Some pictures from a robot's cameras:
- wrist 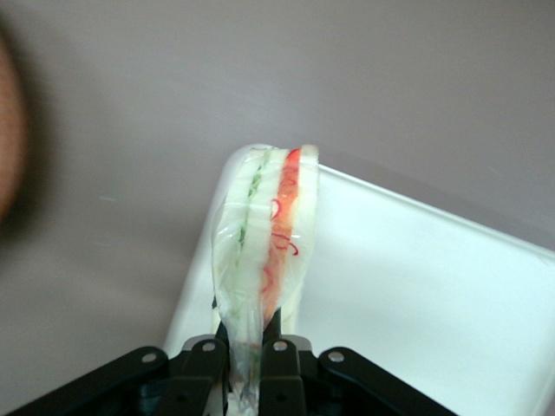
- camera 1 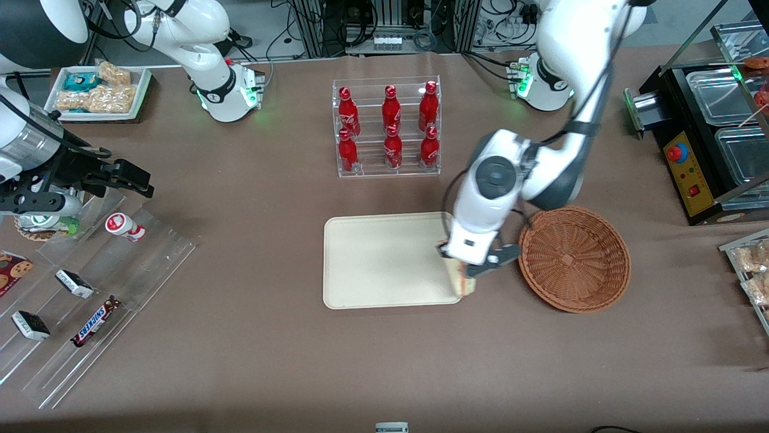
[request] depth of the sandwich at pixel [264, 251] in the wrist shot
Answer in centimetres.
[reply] 14.2
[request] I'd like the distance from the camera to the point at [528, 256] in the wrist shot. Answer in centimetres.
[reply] 32.6
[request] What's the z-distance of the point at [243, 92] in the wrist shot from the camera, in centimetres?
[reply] 29.9
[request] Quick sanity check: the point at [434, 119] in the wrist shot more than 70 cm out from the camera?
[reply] Nope.
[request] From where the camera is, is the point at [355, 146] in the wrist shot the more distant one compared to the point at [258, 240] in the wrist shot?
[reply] Yep.
